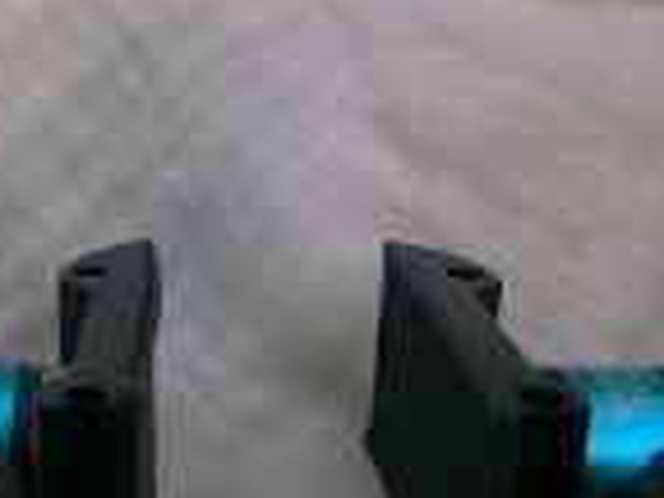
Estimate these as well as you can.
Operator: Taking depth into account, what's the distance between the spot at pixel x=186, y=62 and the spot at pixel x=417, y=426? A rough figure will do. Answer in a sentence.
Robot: The estimated distance from the spot at pixel x=417, y=426 to the spot at pixel x=186, y=62 is 5 centimetres.
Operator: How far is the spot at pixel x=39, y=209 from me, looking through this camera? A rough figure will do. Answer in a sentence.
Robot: From where the picture was taken, the spot at pixel x=39, y=209 is about 10 centimetres away.
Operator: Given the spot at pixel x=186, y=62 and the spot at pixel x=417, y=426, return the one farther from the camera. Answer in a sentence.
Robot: Given the spot at pixel x=186, y=62 and the spot at pixel x=417, y=426, the farther one from the lens is the spot at pixel x=186, y=62.
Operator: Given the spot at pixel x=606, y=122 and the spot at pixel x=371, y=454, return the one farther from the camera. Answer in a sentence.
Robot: Out of the spot at pixel x=606, y=122 and the spot at pixel x=371, y=454, the one further from the camera is the spot at pixel x=606, y=122.
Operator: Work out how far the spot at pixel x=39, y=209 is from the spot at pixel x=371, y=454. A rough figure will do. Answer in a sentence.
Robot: The spot at pixel x=39, y=209 and the spot at pixel x=371, y=454 sit about 4 centimetres from each other.
